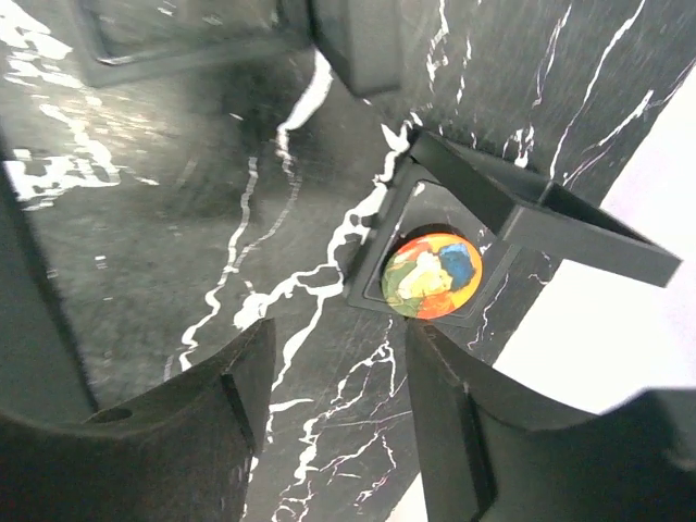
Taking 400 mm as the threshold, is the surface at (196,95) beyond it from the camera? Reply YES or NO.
NO.
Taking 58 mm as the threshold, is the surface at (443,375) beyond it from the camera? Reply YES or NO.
YES.
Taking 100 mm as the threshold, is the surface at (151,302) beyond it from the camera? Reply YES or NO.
YES.
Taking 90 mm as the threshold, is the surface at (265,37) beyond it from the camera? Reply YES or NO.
YES.
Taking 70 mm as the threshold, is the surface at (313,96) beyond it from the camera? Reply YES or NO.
YES.
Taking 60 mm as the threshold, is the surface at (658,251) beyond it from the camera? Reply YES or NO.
YES.
